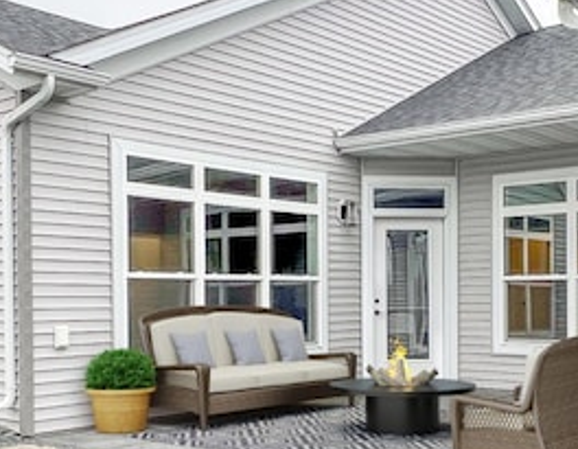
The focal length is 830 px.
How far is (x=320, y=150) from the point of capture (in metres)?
9.78

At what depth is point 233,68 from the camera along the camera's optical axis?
8.95 m

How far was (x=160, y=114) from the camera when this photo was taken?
26.9 feet

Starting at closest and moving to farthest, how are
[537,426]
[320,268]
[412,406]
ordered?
[537,426]
[412,406]
[320,268]

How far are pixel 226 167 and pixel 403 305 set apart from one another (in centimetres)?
298

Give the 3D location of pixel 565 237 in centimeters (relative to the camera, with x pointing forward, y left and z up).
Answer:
(923, -314, -15)

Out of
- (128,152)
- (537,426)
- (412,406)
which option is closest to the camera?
(537,426)

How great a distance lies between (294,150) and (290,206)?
655 mm

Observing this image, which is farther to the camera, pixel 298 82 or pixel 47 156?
pixel 298 82

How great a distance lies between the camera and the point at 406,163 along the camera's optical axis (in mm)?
10209

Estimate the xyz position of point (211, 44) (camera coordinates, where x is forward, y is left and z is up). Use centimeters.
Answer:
(875, 78, 182)

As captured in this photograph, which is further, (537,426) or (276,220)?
(276,220)

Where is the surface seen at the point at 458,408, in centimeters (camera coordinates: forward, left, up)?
(519, -110, -119)

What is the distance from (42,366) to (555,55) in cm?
739

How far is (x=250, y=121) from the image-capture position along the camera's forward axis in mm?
9046

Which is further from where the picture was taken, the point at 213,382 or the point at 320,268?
the point at 320,268

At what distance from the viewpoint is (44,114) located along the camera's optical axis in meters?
7.29

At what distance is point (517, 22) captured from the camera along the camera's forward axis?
13467 millimetres

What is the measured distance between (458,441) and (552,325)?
456 centimetres

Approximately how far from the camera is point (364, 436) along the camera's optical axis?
6.65 metres

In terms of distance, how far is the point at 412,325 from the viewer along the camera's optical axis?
10124 mm

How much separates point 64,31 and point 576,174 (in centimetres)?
566

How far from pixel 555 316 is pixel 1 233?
5.96m
